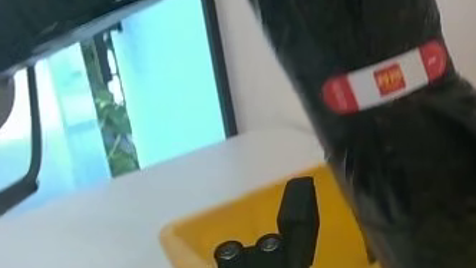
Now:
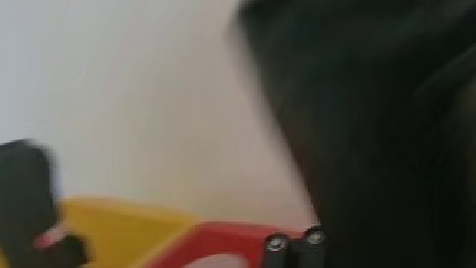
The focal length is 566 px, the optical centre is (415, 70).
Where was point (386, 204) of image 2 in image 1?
moved
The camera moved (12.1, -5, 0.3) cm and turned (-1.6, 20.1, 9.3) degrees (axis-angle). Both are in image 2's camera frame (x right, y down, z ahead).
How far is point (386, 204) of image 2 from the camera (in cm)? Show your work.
Match in image 1: it moved, so can't triangulate
Depth ≈ 11.0 cm
